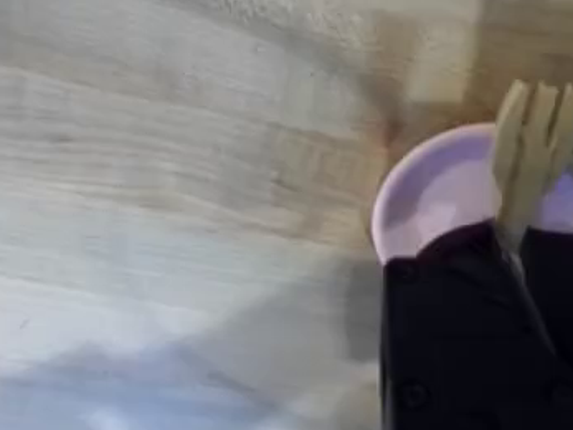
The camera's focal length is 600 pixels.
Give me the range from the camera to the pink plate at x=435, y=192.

212mm.

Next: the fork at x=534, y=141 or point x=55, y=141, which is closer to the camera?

The fork at x=534, y=141.

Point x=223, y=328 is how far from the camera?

264mm.

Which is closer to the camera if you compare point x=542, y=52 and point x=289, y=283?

Point x=542, y=52.

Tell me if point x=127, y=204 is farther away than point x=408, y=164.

Yes.

